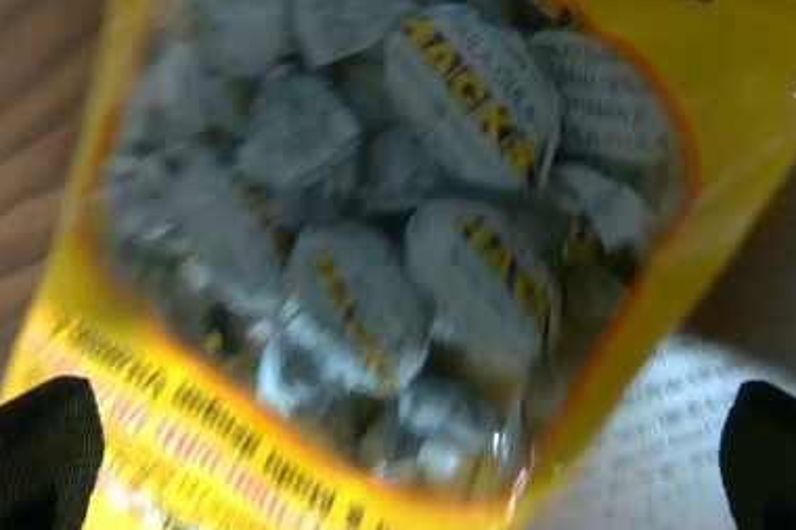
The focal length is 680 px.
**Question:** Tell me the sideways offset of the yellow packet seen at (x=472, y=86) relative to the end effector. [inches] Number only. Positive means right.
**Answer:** +0.4

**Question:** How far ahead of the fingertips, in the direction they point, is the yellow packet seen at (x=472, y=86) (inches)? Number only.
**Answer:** 0.5

